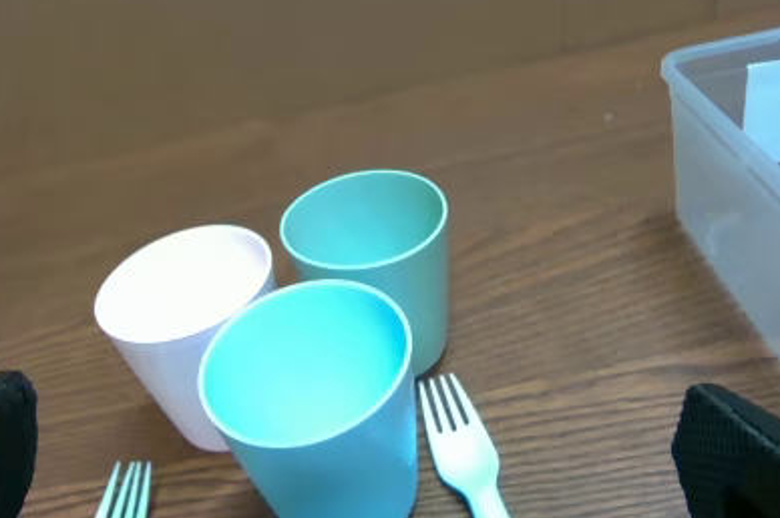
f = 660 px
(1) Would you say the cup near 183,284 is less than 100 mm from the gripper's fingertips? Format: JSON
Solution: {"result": false}
